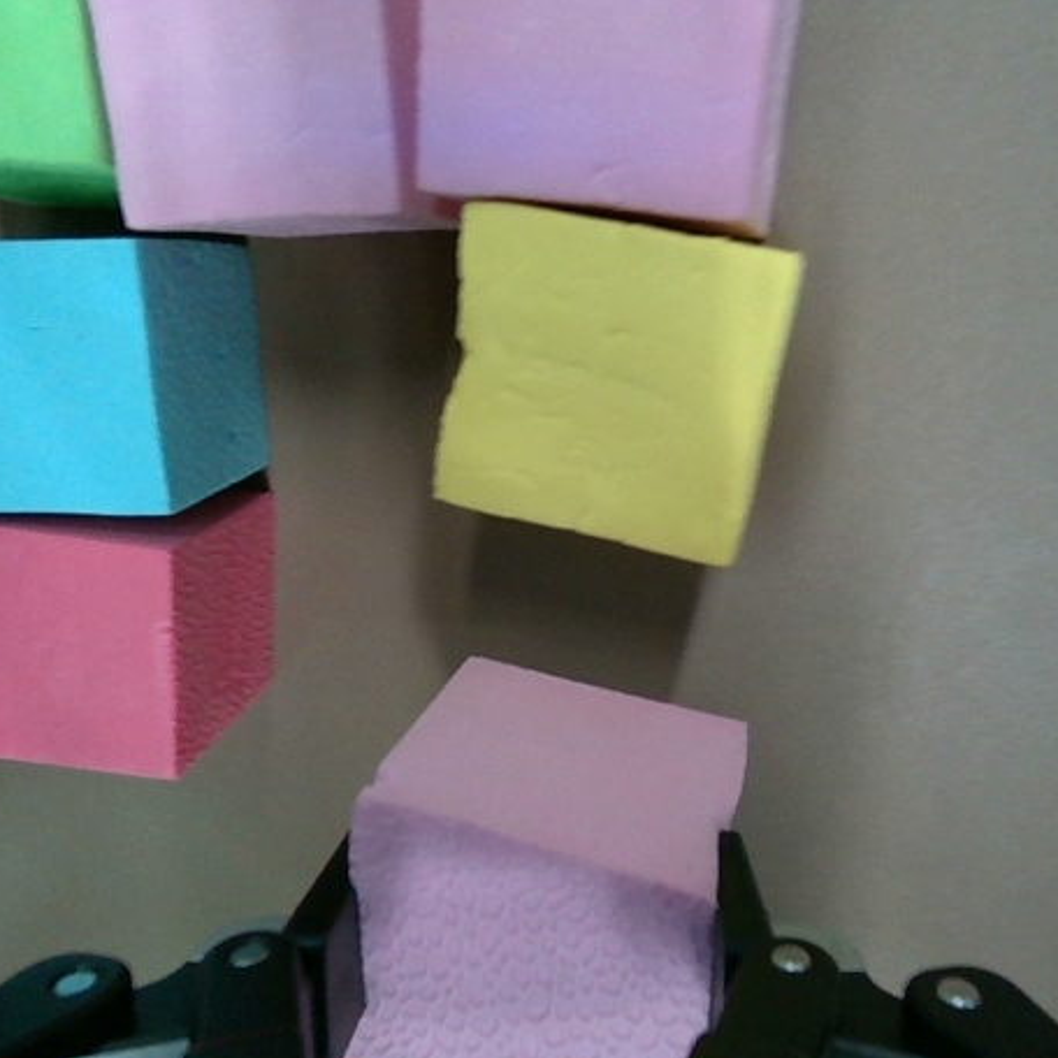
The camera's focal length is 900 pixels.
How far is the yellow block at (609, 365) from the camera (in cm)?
16.6
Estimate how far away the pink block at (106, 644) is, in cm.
21.9
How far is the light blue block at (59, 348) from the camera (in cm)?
19.1
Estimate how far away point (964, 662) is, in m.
0.23
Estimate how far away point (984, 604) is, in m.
0.22
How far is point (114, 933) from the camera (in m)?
0.32
